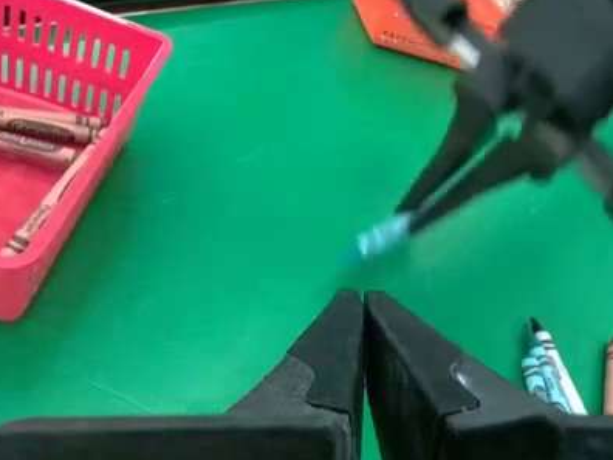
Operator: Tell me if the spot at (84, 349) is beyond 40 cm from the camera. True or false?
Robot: False
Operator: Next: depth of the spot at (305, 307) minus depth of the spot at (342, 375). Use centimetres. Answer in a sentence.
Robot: Depth difference is 17.4 cm.
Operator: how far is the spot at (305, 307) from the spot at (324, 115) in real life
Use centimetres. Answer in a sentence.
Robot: I get 17.5 cm.
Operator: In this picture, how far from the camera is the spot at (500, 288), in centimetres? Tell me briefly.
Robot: Looks like 30.2 cm.
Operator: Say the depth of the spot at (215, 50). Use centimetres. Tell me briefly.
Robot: Roughly 37.6 cm from the viewpoint.
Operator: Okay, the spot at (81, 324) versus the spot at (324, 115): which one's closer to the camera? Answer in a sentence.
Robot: The spot at (81, 324) is in front.
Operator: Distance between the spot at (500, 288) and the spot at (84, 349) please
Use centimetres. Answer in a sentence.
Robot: It's about 23.1 cm.
